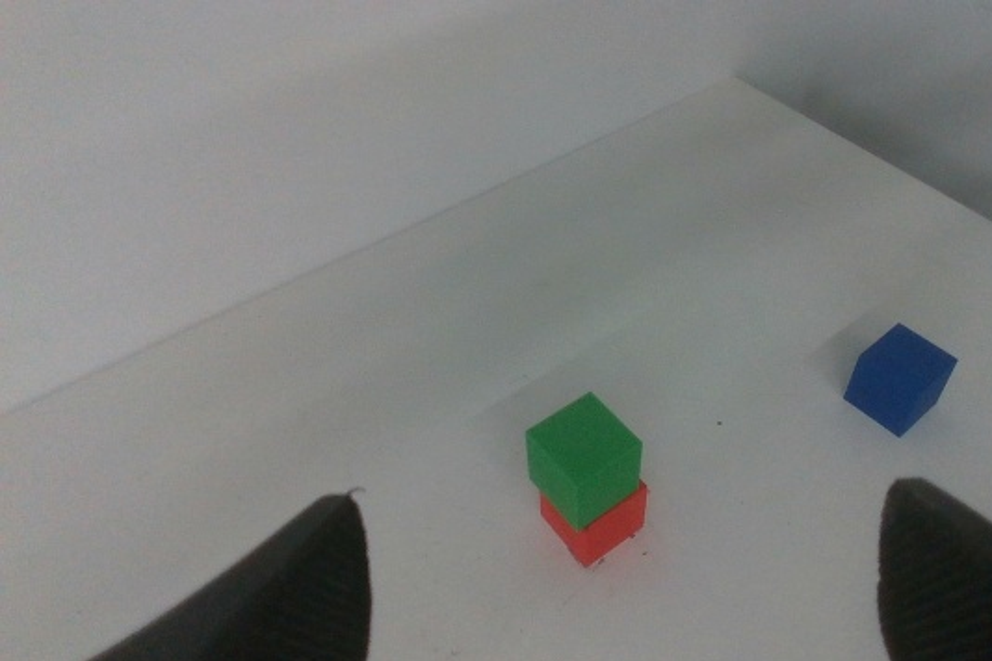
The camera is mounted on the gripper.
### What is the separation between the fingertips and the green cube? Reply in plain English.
37.4 centimeters from the fingertips.

